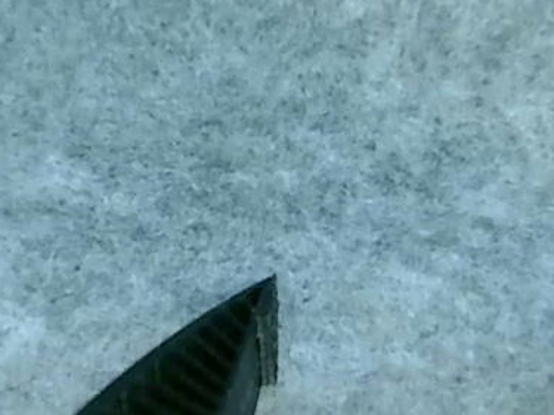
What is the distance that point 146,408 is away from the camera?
0.090 metres

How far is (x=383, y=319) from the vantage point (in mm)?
120

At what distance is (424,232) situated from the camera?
0.115m

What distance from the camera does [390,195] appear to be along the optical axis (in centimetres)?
11.4

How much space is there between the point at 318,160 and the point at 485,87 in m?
0.030

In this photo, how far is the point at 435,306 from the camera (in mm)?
118

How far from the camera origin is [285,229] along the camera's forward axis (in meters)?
0.117

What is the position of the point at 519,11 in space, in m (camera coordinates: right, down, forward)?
(0.039, -0.031, 0.105)

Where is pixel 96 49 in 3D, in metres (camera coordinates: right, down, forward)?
(-0.029, -0.026, 0.111)

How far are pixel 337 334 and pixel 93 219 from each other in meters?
0.048

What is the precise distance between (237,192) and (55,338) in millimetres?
43

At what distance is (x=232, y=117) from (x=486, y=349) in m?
0.062

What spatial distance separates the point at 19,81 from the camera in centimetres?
11.3

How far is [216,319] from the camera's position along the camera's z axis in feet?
0.352

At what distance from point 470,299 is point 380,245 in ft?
0.062

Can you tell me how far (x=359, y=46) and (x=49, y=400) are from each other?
0.281 ft

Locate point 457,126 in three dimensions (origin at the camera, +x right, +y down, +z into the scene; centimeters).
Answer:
(3.0, -1.4, 11.0)

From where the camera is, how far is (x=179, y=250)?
0.119 metres
